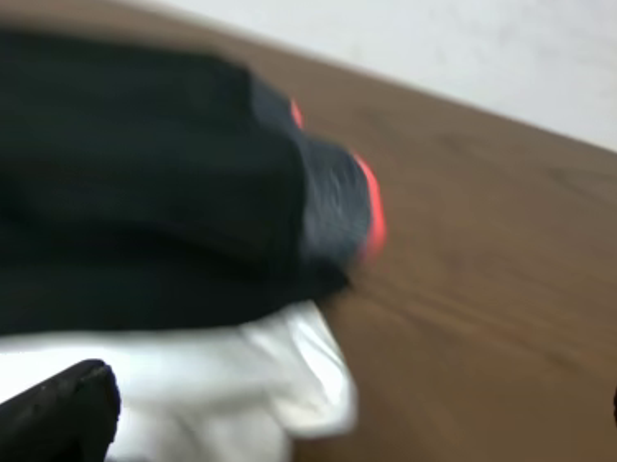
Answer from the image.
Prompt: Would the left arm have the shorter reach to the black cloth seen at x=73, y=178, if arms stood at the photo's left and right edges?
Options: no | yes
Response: yes

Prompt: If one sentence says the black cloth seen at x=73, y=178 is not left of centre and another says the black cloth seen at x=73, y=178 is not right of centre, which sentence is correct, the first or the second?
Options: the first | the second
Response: the second

